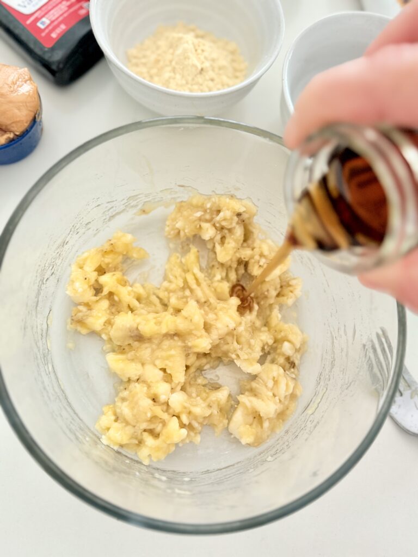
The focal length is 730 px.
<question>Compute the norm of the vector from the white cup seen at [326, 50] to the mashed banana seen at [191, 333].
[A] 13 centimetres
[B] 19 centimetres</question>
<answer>B</answer>
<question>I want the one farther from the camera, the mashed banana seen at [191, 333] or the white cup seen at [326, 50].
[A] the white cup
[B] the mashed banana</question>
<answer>A</answer>
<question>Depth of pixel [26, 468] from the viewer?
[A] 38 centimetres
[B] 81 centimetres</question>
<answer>A</answer>
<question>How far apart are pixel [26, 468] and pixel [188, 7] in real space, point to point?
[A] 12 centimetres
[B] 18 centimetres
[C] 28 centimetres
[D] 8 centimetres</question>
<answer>C</answer>
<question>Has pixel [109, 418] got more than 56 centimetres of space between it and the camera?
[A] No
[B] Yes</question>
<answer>A</answer>
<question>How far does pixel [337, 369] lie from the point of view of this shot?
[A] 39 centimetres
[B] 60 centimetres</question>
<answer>A</answer>
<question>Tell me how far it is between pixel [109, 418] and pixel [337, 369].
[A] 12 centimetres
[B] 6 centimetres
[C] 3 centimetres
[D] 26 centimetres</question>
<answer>A</answer>
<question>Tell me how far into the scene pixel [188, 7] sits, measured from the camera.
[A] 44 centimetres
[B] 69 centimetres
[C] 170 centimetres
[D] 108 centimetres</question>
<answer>A</answer>
